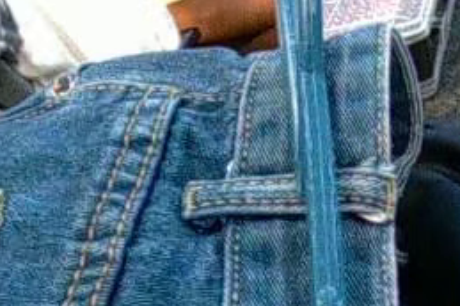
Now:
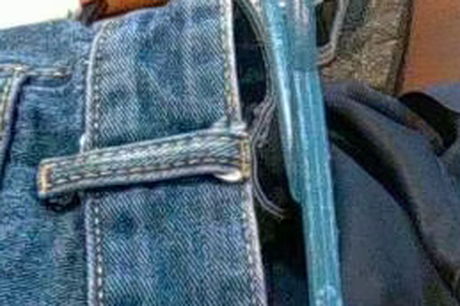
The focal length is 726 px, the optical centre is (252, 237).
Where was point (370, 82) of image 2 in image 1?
out of view
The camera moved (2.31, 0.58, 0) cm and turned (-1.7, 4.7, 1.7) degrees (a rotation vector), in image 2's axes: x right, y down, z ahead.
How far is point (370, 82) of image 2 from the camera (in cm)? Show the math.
In image 1: out of view, so can't triangulate
Estimated depth ≈ 41.8 cm
